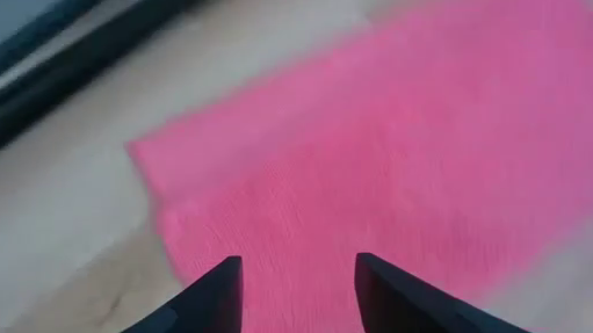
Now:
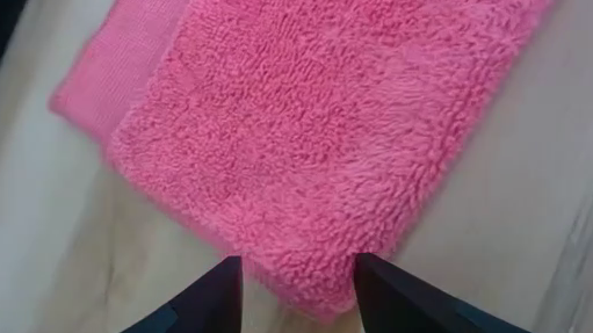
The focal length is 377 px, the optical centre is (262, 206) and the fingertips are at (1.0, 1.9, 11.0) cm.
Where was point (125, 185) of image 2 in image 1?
[159, 244]
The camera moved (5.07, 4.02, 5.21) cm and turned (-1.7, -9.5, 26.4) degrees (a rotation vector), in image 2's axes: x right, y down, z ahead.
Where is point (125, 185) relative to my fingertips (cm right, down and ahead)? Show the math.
Match in image 1: (159, 244)
Lens distortion: small
Without the rotation = (159, 244) rotated by (1.7, 9.5, -26.4) degrees = (246, 259)
Parallax in x = 246 - 125 = 121 px
Pixels from centre = 246 - 262 = -16 px
Depth = (focal length * move right - pixels from centre * move ahead) / parallax = (377 * 5.07 - (-16) * 5.21) / 121 = (1911.39 - (-83.36)) / 121 = 1994.75 / 121 = 16.5 cm
Right of the camera = (x - centre x) * depth / focal length = (125 - 262) * 16.5 / 377 = -6.0 cm
Down from the camera = (y - centre y) * depth / focal length = (185 - 206) * 16.5 / 377 = -0.9 cm
From the fingertips = (right, down, depth) - fingertips = (-6.0, -0.9, 16.5) - (1.0, 1.9, 11.0) = (-7.0, -2.8, 5.5) cm
Between the fingers? no
